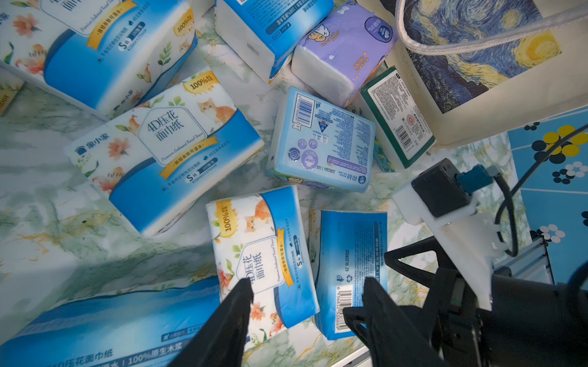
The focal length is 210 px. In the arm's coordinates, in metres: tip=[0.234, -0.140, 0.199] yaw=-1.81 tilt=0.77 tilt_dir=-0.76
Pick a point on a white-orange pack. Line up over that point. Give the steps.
White-orange pack: pixel (261, 253)
Spot straight below the gripper: (251, 249)
Gap right in the picture ≈ 0.009 m
Gap up in the picture ≈ -0.004 m
Picture right, in the arm's axes = (cos(yaw), sin(yaw)) = (cos(-1.81), sin(-1.81)) = (-0.237, -0.972)
Picture up, in the arm's axes = (-sin(yaw), cos(yaw)) = (0.972, -0.237)
Move = gap right * picture right + gap up * picture up = 0.009 * (-0.237, -0.972) + (-0.004) * (0.972, -0.237) = (-0.006, -0.008) m
Target = tip + move = (0.234, -0.140) + (-0.006, -0.008) = (0.228, -0.148) m
Distance to move = sqrt((-0.006)^2 + (-0.008)^2) = 0.010 m
Lined up before the move (within 0.02 m)? 0.010 < 0.02, so yes
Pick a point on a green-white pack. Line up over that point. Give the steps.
Green-white pack: pixel (398, 117)
Spot straight below the gripper: (251, 249)
Gap right in the picture ≈ 0.219 m
Gap up in the picture ≈ 0.169 m
Picture right, in the arm's axes = (cos(yaw), sin(yaw)) = (cos(-1.81), sin(-1.81)) = (-0.237, -0.972)
Picture up, in the arm's axes = (-sin(yaw), cos(yaw)) = (0.972, -0.237)
Move = gap right * picture right + gap up * picture up = 0.219 * (-0.237, -0.972) + 0.169 * (0.972, -0.237) = (0.112, -0.253) m
Target = tip + move = (0.234, -0.140) + (0.112, -0.253) = (0.346, -0.393) m
Distance to move = sqrt(0.112^2 + (-0.253)^2) = 0.277 m
Lined up before the move (within 0.02 m)? 0.277 >= 0.02, so no
